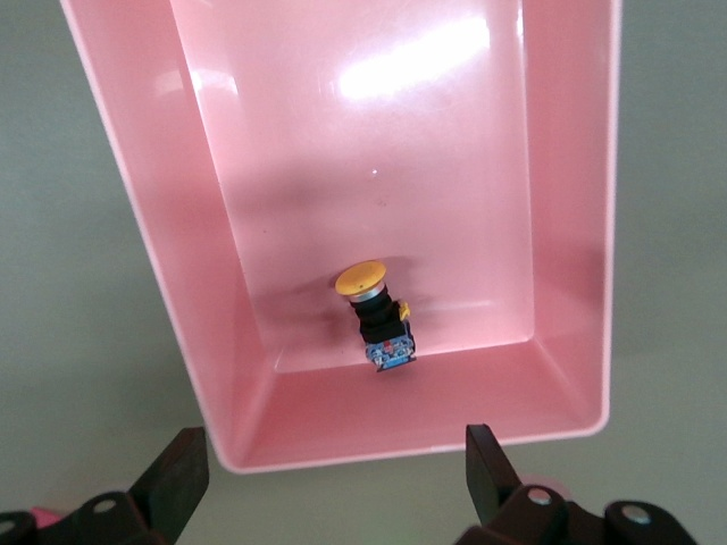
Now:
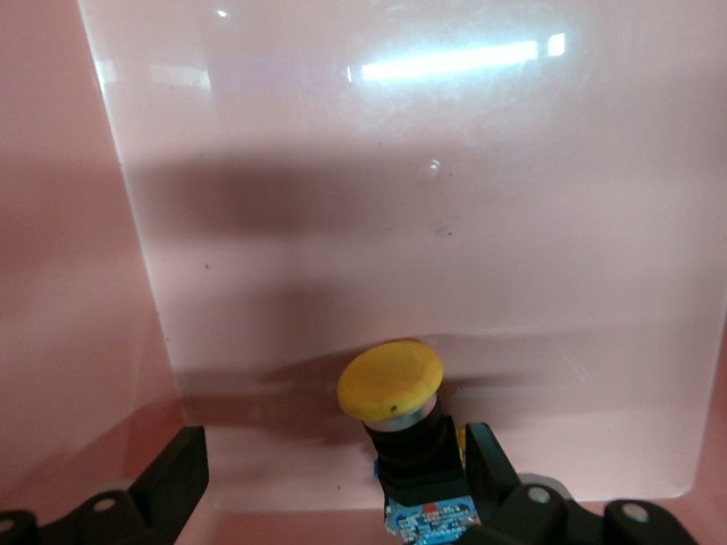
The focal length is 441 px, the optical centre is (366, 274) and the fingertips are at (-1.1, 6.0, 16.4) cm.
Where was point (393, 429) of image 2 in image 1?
[363, 300]
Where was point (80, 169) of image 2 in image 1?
[201, 185]
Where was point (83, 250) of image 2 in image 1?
[207, 225]
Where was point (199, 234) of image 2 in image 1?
[259, 214]
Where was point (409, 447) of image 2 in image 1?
[372, 310]
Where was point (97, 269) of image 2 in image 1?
[213, 235]
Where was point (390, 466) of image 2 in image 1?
[364, 323]
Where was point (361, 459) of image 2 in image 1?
[352, 333]
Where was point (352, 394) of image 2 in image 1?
[342, 285]
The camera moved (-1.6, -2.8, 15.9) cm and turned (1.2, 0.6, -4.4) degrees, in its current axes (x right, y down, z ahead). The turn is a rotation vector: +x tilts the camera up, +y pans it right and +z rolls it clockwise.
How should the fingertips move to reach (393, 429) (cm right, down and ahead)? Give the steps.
Match in image 1: (363, 300)
Lens distortion: small
With the camera's turn undone = (363, 300) rotated by (-1.2, -0.6, 4.4) degrees = (356, 309)
Disparity in y = 309 - 429 = -120 px
Pixels from centre = 309 - 274 = 35 px
Depth = (focal length * move down - pixels from centre * move ahead) / disparity = (441 * (-2.8) - 35 * 15.9) / (-120) = (-1234.8 - 556.5) / (-120) = -1791.3 / (-120) = 14.9 cm
Right of the camera = (x - centre x) * depth / focal length = (393 - 366) * 14.9 / 441 = 0.9 cm
Down from the camera = (y - centre y) * depth / focal length = (429 - 274) * 14.9 / 441 = 5.2 cm
From the fingertips = (right, down, depth) - fingertips = (0.9, 5.2, 14.9) - (-1.1, 6.0, 16.4) = (2.0, -0.8, -1.5) cm
Is that point where the fingertips would close? maybe
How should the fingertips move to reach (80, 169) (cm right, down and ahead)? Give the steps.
Match in image 1: (201, 185)
Lens distortion: small
With the camera's turn undone = (201, 185) rotated by (-1.2, -0.6, 4.4) degrees = (203, 182)
Disparity in x = 203 - 80 = 123 px
Pixels from centre = 203 - 366 = -163 px
Depth = (focal length * move right - pixels from centre * move ahead) / disparity = (441 * (-1.6) - (-163) * 15.9) / 123 = (-705.6 - (-2591.7)) / 123 = 1886.1 / 123 = 15.3 cm
Right of the camera: about -10.1 cm
Down from the camera: about -3.7 cm
From the fingertips = (right, down, depth) - fingertips = (-10.1, -3.7, 15.3) - (-1.1, 6.0, 16.4) = (-9.0, -9.7, -1.1) cm
Is that point where the fingertips would close? no
